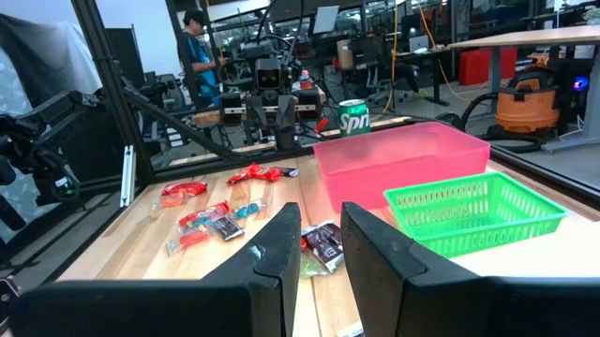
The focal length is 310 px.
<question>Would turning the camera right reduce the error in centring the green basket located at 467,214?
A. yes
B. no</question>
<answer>A</answer>
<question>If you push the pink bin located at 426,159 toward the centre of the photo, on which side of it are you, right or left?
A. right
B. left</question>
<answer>A</answer>
